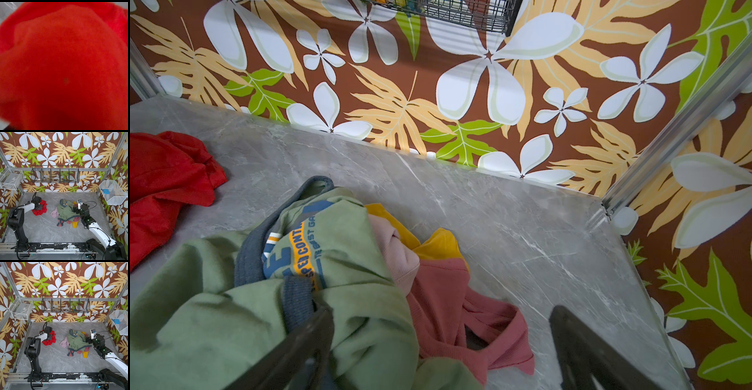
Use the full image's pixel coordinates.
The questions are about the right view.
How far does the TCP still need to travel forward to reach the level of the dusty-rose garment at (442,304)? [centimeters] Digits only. 10.2
